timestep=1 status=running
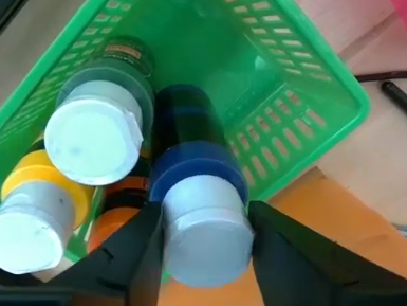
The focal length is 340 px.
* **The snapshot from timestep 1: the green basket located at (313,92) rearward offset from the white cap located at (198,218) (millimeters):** 83
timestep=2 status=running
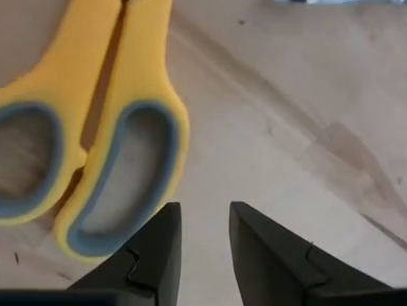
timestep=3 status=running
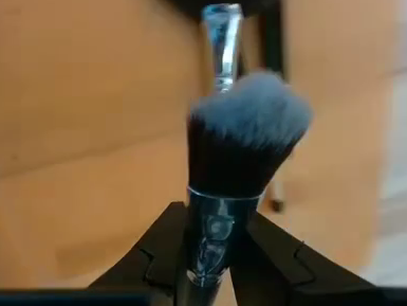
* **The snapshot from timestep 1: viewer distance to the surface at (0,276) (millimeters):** 220
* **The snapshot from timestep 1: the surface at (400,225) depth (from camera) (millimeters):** 256
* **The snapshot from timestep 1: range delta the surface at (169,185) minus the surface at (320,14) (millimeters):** -76
